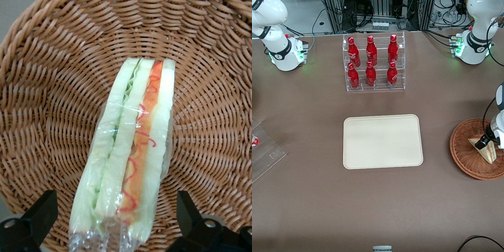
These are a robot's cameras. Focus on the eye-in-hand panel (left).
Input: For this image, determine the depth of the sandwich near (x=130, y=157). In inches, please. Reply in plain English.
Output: 5.2 inches, roughly.
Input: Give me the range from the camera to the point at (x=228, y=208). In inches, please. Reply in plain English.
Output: Approximately 8.3 inches.
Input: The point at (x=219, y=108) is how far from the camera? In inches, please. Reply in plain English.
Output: It's about 8.1 inches away.
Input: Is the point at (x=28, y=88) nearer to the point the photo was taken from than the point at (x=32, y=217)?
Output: Nope
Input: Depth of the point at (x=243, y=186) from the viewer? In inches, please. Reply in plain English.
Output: That's 8.1 inches.
